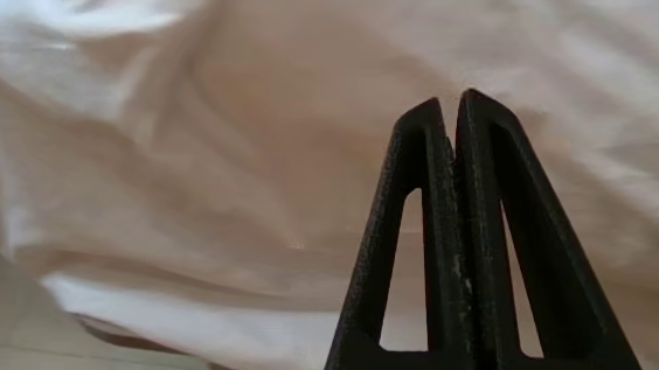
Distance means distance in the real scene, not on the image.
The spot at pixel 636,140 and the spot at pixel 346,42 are 16.2 centimetres apart.
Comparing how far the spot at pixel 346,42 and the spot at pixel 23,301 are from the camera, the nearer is the spot at pixel 346,42.
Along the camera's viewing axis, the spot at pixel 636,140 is 39.1 centimetres out.
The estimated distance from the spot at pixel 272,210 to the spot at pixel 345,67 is 10.8 centimetres.
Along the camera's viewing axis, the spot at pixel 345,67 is 41.4 centimetres out.
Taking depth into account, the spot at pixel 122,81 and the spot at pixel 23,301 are 69.7 centimetres apart.
